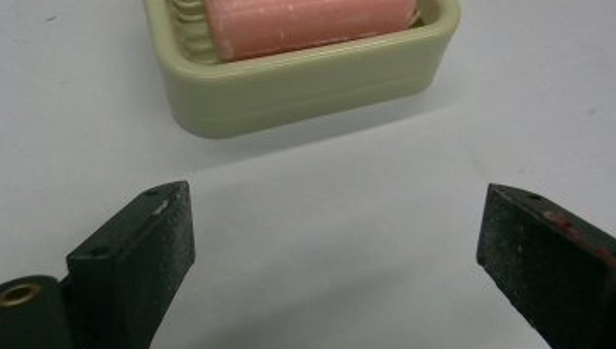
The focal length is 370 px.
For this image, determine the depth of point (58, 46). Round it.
Estimated at 16 centimetres.

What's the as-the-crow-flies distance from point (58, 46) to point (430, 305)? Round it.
My estimate is 19 centimetres.

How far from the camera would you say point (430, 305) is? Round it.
The camera is 13 centimetres from point (430, 305).

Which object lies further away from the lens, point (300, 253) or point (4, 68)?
Point (4, 68) is further away.

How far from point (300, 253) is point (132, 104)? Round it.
About 9 centimetres, straight-line.

